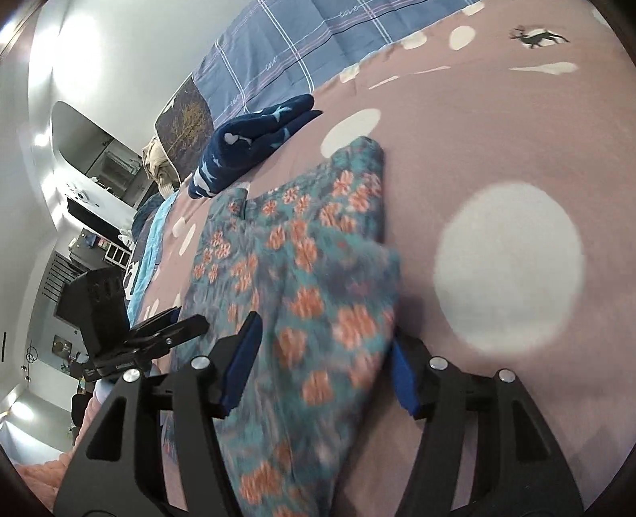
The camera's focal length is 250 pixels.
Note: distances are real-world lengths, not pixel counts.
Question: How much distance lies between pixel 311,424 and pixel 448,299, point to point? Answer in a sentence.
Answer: It comes to 7.8 centimeters.

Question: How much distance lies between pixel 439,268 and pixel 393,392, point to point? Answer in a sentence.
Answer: It comes to 5.3 centimeters.

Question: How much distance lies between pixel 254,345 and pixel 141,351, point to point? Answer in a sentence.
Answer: It comes to 12.7 centimeters.

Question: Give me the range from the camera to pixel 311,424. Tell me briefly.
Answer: Somewhere near 9.0 centimeters.

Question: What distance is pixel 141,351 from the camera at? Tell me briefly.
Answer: 14.9 centimeters or so.

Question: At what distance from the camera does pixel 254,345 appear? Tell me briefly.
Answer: Roughly 10.2 centimeters.

